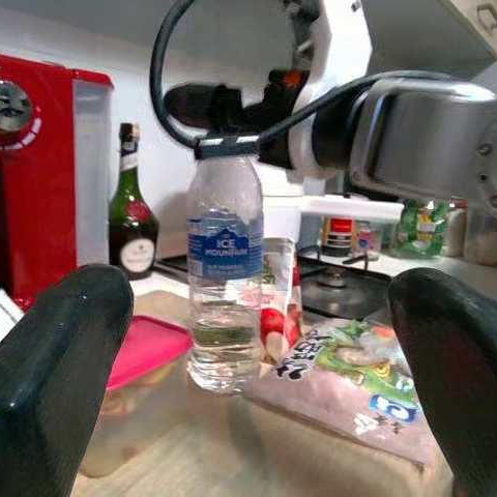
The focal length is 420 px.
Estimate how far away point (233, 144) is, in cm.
20.2
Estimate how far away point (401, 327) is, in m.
0.094
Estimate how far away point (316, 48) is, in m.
0.228
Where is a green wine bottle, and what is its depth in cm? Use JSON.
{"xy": [132, 212], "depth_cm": 62.2}
